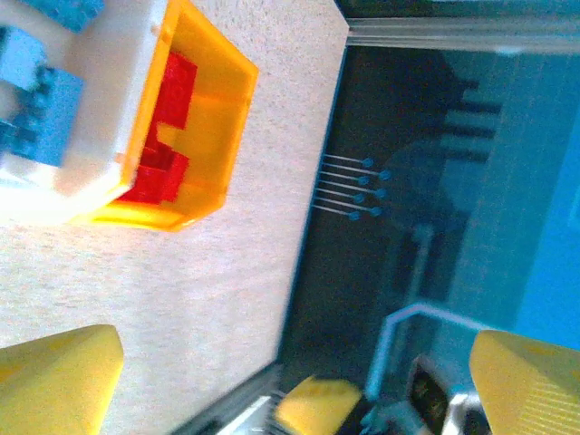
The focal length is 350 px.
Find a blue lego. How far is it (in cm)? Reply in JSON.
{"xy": [23, 56], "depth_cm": 21.2}
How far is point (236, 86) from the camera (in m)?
0.339
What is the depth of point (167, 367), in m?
0.450
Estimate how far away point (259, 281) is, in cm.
61.9
